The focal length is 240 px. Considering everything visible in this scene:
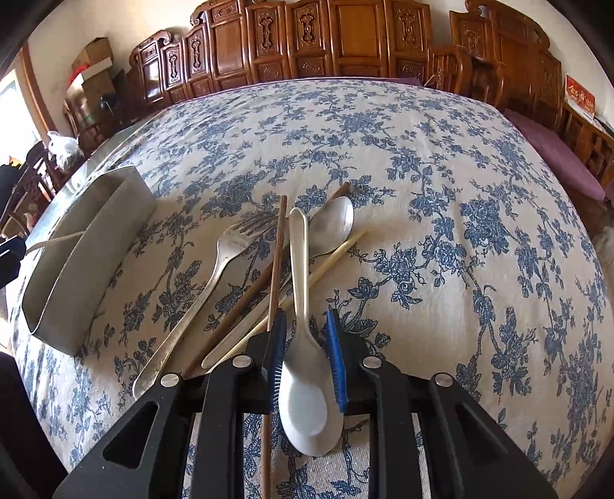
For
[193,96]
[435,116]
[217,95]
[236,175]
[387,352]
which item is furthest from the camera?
[193,96]

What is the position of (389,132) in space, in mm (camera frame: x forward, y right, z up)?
(252, 105, 158)

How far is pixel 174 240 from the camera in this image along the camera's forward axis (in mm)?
189

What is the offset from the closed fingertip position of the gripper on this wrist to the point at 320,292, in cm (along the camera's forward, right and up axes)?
(1.4, 0.8, 1.6)

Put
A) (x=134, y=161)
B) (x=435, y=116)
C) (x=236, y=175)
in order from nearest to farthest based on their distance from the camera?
(x=236, y=175) → (x=435, y=116) → (x=134, y=161)

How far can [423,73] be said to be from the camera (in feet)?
2.431

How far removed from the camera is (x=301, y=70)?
90.9 cm

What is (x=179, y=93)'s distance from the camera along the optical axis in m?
1.124

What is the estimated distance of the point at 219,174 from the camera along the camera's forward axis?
24.0cm

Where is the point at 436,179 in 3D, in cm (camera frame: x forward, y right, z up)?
(19.0, 12.3, 7.5)

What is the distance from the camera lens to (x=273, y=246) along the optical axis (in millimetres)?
168

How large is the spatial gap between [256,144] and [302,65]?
3.390 feet

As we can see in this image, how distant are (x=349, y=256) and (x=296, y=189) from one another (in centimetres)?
8.5

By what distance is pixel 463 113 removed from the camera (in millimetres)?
298

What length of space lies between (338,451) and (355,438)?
0.011 meters

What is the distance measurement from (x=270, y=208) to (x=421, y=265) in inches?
4.95

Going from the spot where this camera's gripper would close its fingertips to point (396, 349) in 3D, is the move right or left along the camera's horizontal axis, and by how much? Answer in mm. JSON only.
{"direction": "right", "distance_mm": 49}

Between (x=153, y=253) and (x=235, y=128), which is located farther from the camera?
(x=235, y=128)

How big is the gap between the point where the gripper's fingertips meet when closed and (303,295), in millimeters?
16

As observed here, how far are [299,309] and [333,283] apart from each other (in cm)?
3.1

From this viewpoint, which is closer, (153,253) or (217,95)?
(153,253)

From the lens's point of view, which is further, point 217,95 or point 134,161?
point 217,95

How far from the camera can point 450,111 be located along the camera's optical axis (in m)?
0.299

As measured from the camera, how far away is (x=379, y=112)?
29.4 cm

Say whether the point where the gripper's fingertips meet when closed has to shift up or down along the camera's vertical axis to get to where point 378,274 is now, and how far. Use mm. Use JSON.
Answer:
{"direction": "up", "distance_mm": 27}

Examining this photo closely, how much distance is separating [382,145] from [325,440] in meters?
0.270

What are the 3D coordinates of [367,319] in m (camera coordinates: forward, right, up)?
(0.129, 0.035, -0.034)
